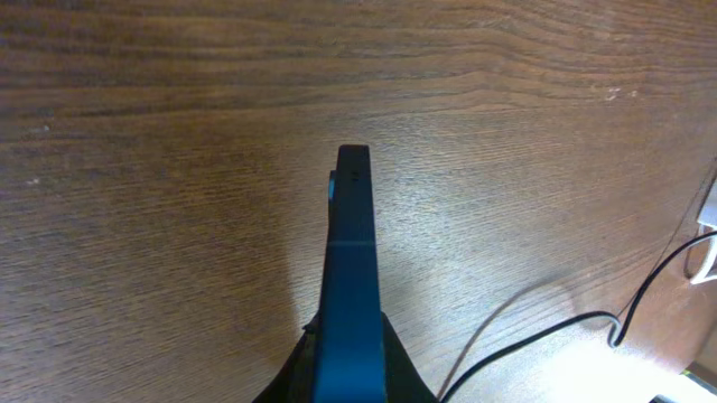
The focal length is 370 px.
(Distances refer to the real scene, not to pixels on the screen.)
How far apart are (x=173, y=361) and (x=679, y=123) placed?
1.247 feet

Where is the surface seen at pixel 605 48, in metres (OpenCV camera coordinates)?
(0.139, -0.087, 0.204)

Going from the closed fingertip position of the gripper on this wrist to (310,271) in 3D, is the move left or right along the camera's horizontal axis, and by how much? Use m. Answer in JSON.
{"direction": "left", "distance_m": 0.019}

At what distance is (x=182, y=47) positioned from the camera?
0.102 metres

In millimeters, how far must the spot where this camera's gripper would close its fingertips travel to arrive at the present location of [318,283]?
64

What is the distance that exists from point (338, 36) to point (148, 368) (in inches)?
5.38

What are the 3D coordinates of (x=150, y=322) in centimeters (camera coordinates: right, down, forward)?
(-7.2, 4.2, 12.5)

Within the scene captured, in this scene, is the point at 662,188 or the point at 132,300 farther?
the point at 662,188

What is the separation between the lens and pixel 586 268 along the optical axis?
293 mm

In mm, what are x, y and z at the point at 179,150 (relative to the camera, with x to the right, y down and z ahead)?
(-55, -16, 111)

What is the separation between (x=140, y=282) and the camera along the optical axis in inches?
4.69

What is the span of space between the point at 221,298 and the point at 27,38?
0.310 ft

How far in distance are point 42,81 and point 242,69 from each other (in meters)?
0.050

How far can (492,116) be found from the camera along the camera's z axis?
0.176 meters

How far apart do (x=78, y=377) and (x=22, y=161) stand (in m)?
0.074

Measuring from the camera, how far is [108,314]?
11.7 cm

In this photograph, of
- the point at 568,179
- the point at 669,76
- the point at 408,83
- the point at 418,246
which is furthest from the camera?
the point at 669,76

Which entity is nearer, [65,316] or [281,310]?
[65,316]

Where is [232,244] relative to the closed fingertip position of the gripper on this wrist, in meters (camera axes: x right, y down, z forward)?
(-0.045, -0.018, 0.036)

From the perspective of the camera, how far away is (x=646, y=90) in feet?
0.800

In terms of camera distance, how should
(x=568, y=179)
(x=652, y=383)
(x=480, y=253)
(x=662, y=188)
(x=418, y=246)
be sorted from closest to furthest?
(x=418, y=246) → (x=480, y=253) → (x=568, y=179) → (x=662, y=188) → (x=652, y=383)

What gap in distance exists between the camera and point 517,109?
0.183 meters

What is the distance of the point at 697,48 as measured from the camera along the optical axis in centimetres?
25.8

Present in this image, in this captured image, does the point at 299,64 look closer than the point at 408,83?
Yes

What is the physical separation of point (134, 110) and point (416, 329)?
171mm

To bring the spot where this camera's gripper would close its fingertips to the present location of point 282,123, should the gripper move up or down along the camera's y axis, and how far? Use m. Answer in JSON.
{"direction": "up", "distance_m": 0.061}

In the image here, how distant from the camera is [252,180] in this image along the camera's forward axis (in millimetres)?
127
